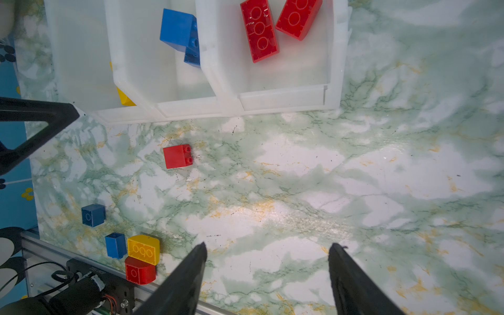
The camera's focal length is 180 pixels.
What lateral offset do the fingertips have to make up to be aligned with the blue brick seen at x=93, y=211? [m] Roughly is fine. 0.33 metres left or so.
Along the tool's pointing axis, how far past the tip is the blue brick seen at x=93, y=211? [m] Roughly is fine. 0.20 metres forward.
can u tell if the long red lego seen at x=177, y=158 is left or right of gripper Left, as far as I can tell.
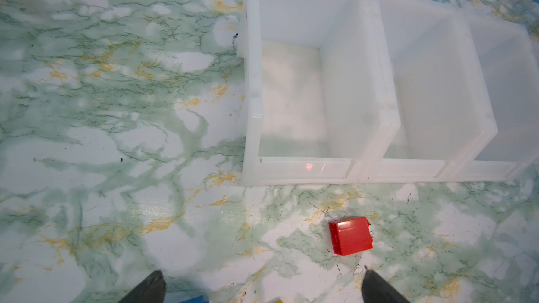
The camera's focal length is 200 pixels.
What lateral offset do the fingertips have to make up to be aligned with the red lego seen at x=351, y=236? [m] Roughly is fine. 0.10 metres right or so.
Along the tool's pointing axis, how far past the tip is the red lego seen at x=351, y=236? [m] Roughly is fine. 0.10 metres forward.
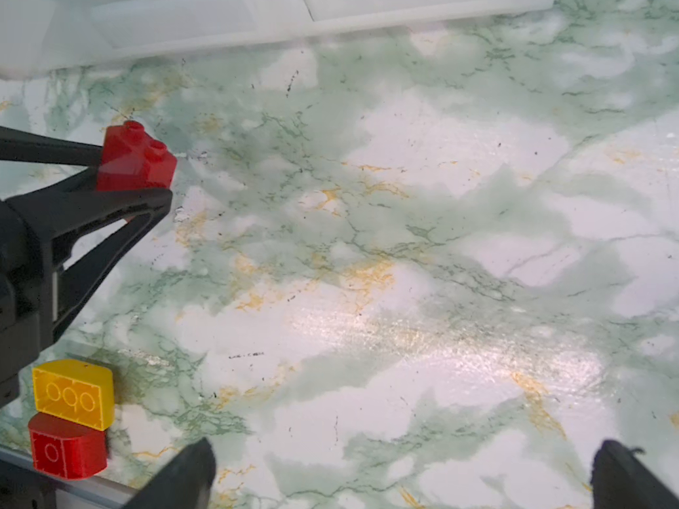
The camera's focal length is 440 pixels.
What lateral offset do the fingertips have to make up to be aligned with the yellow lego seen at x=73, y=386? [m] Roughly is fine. 0.23 metres left or so.
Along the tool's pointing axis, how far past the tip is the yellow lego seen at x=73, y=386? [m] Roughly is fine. 0.17 metres forward.
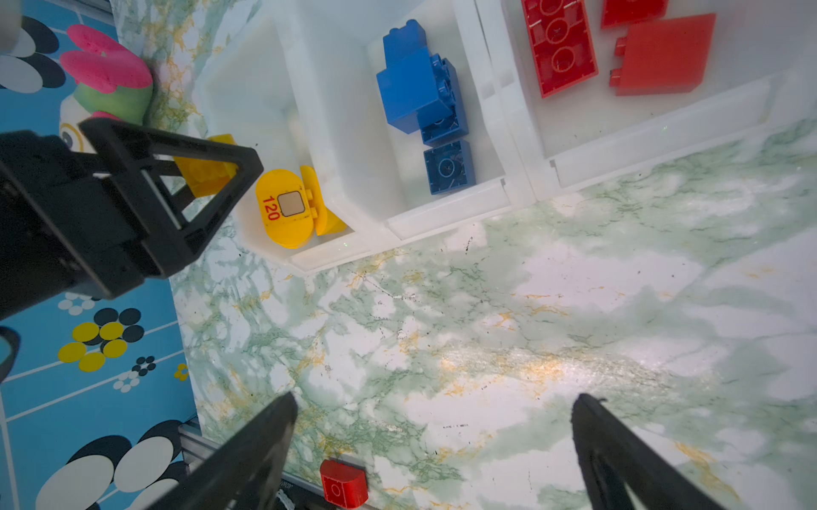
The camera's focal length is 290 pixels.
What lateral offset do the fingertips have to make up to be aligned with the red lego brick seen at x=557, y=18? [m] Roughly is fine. 0.08 metres right or so.
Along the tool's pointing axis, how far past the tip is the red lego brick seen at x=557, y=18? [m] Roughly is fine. 0.15 metres forward.
